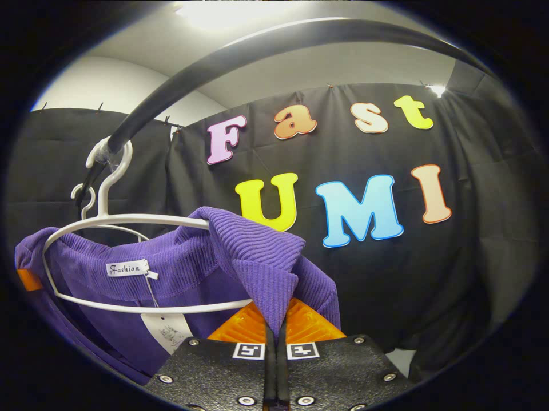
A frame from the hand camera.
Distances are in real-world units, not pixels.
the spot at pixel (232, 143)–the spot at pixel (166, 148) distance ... 671 millimeters
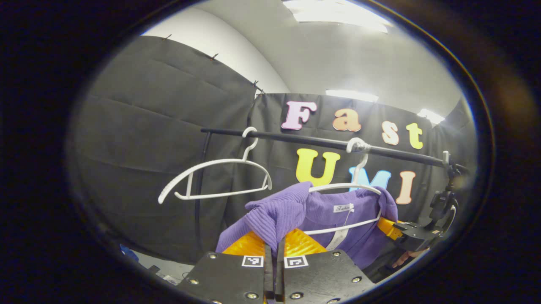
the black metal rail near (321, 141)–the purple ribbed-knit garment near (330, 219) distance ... 190 millimeters
